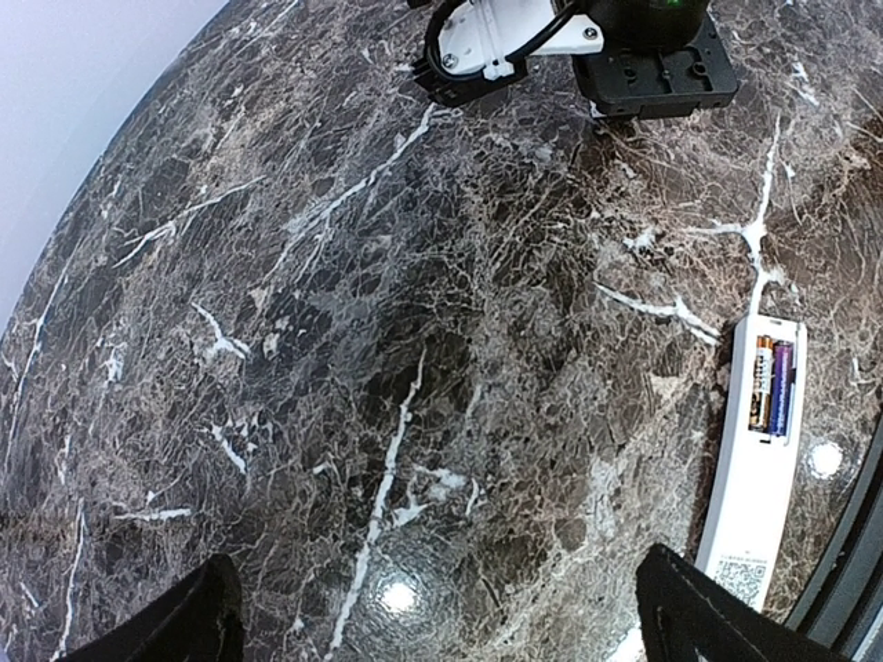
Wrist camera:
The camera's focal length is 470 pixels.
The QR code sits 0.159 m from the gripper's fingertips.
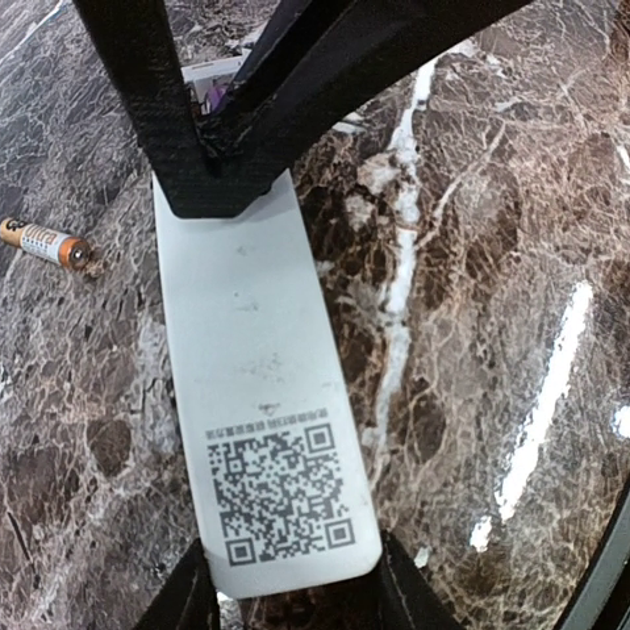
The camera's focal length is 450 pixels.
The printed square code sits 0.024 m from the gripper's fingertips.
